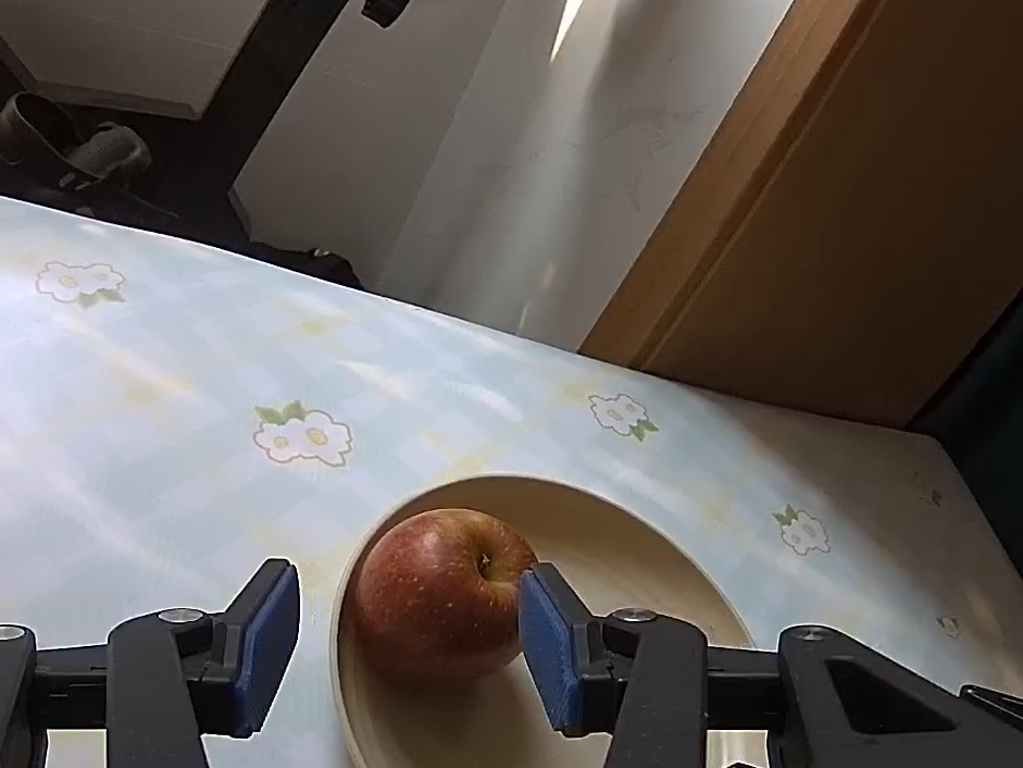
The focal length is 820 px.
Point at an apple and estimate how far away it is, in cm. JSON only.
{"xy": [434, 591], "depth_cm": 25.1}
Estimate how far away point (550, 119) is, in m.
0.763
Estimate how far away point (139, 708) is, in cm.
8.0
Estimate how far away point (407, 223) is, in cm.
113.8
